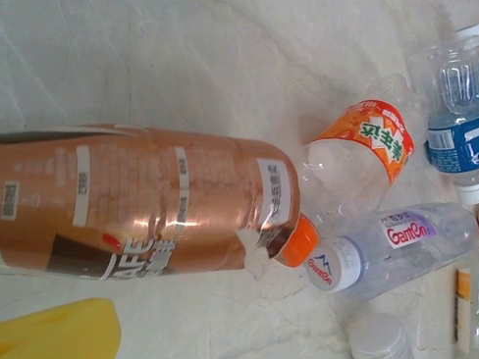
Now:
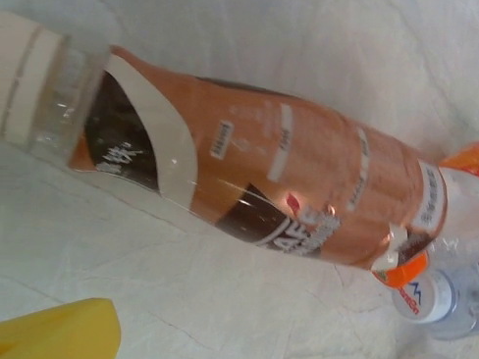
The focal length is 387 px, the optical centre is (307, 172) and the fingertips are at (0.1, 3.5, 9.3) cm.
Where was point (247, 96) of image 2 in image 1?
[35, 148]
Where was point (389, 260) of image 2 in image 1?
[261, 253]
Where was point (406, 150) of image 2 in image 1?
[242, 151]
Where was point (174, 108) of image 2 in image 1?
out of view
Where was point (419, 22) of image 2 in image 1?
[257, 9]
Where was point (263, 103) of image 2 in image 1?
[54, 151]
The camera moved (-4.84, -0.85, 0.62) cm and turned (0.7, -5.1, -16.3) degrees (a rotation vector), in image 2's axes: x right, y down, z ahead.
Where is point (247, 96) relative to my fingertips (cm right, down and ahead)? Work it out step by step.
In image 1: (35, 148)
Lens distortion: small
Without the rotation = (35, 148) rotated by (-0.7, 5.1, 16.3) degrees = (99, 87)
Shift in x = 99 - 247 = -148 px
Pixels from centre = 99 - 307 = -208 px
Depth = (focal length * move right - pixels from centre * move ahead) / shift = (387 * (-4.84) - (-208) * 0.62) / (-148) = (-1873.08 - (-128.96)) / (-148) = -1744.12 / (-148) = 11.8 cm
Right of the camera = (x - centre x) * depth / focal length = (247 - 307) * 11.8 / 387 = -1.8 cm
Down from the camera = (y - centre y) * depth / focal length = (96 - 172) * 11.8 / 387 = -2.3 cm
Offset = (right, down, depth) - fingertips = (-1.8, -2.3, 11.8) - (0.1, 3.5, 9.3) = (-1.9, -5.8, 2.5) cm
Would closing now pinch that exact spot? no
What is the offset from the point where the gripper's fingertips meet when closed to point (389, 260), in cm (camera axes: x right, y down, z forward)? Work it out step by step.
In image 1: (261, 253)
Lens distortion: small
Without the rotation = (261, 253) rotated by (-0.7, 5.1, 16.3) degrees = (274, 246)
Shift in x = 274 - 389 = -115 px
Pixels from centre = 274 - 307 = -33 px
Depth = (focal length * move right - pixels from centre * move ahead) / shift = (387 * (-4.84) - (-33) * 0.62) / (-115) = (-1873.08 - (-20.46)) / (-115) = -1852.62 / (-115) = 16.1 cm
Right of the camera = (x - centre x) * depth / focal length = (389 - 307) * 16.1 / 387 = 3.4 cm
Down from the camera = (y - centre y) * depth / focal length = (260 - 172) * 16.1 / 387 = 3.7 cm
Offset = (right, down, depth) - fingertips = (3.4, 3.7, 16.1) - (0.1, 3.5, 9.3) = (3.3, 0.2, 6.8) cm
Would closing now pinch that exact spot? no
